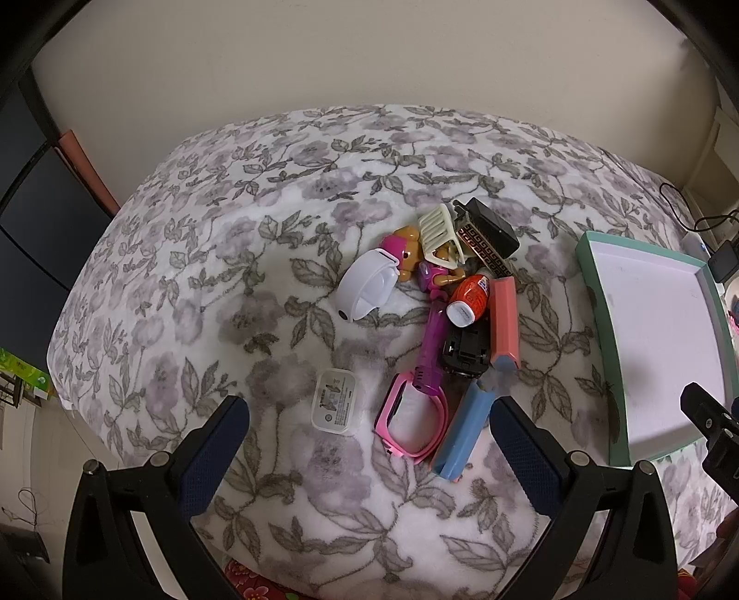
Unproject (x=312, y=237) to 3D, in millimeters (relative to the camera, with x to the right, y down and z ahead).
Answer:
(-60, -85, 292)

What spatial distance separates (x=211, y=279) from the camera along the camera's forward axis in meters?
0.288

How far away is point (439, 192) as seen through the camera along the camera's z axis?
0.301 metres

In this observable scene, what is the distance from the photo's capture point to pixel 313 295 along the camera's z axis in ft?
0.849

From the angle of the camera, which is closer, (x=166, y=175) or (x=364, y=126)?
(x=364, y=126)

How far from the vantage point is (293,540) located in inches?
6.44

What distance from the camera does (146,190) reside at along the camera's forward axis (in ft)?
1.496

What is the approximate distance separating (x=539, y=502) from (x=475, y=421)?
0.099 m

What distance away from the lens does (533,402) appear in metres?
0.191

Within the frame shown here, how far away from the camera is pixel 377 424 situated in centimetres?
18.8

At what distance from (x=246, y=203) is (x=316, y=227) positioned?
0.430ft

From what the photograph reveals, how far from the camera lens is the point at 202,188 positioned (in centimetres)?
39.0

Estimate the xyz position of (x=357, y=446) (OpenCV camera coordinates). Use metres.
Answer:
(-0.008, 0.096, 0.196)

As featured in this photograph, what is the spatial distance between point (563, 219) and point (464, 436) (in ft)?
0.900

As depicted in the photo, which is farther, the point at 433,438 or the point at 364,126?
the point at 364,126

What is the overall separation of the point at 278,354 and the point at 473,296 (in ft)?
0.547

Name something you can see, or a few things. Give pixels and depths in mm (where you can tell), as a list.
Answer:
- blue box [464,427]: 160 mm
- pink band [412,422]
- cream comb [439,228]: 216 mm
- orange bottle [470,299]: 193 mm
- black charger [490,226]: 215 mm
- white case [336,401]: 174 mm

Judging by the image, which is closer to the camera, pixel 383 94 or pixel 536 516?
pixel 536 516
